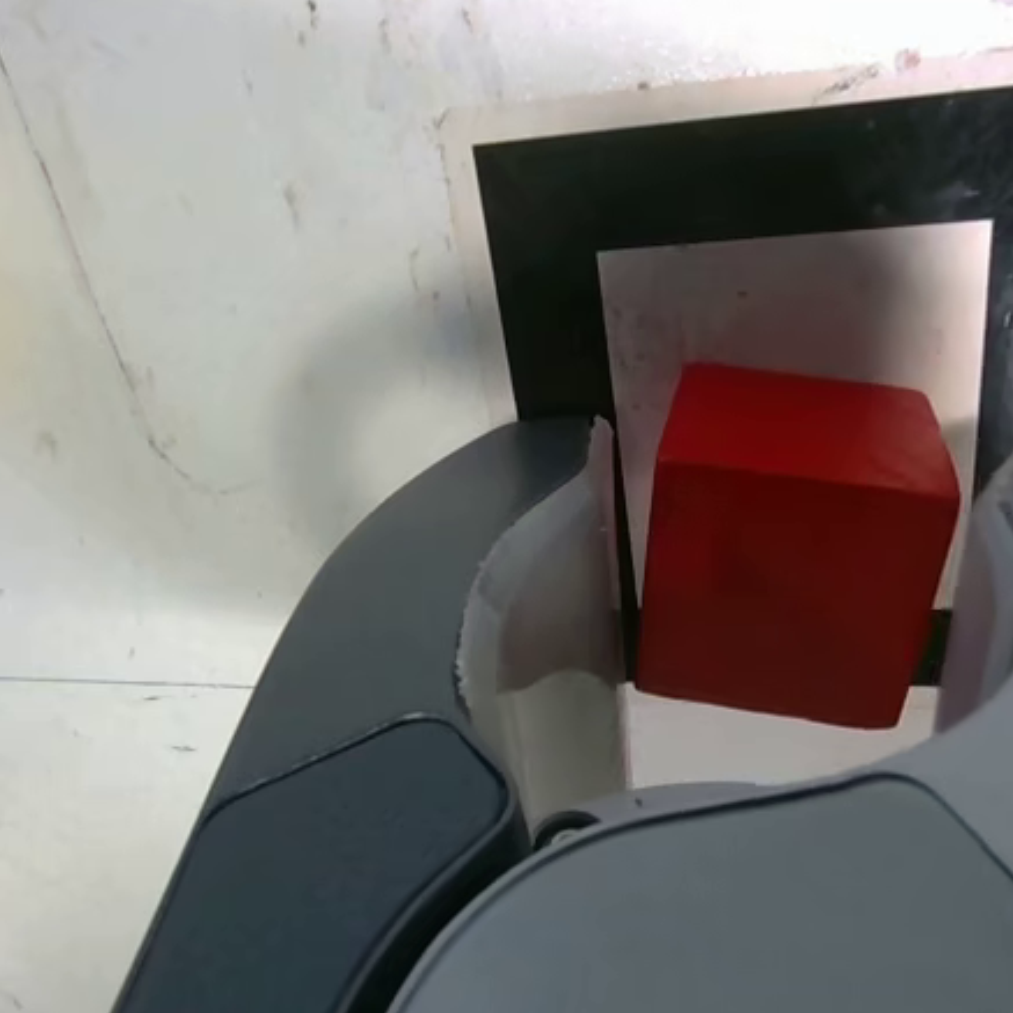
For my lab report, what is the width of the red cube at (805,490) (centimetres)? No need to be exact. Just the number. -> 4
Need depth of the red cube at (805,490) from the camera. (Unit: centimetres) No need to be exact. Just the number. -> 12
